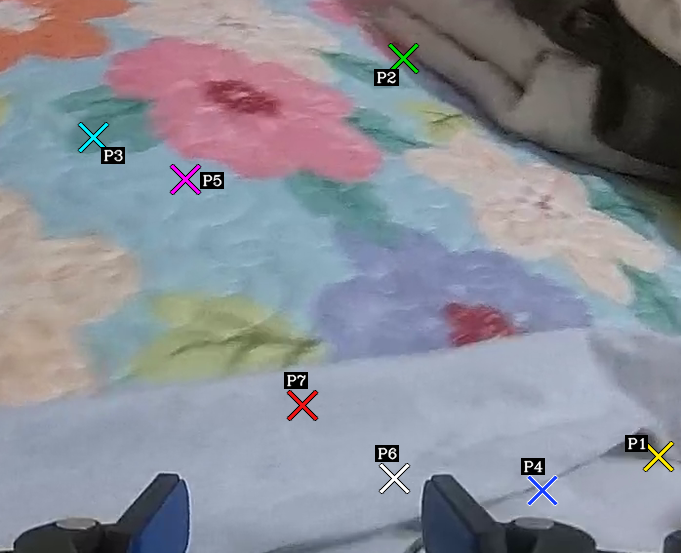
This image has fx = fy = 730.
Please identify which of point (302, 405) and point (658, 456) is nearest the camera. Point (302, 405) is closer.
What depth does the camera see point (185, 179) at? 0.330 m from the camera.
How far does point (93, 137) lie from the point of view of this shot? Looks like 0.336 m.
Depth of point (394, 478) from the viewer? It's roughly 0.221 m from the lens.
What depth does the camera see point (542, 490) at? I'd estimate 0.245 m.
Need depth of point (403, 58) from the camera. Its depth is about 0.588 m.
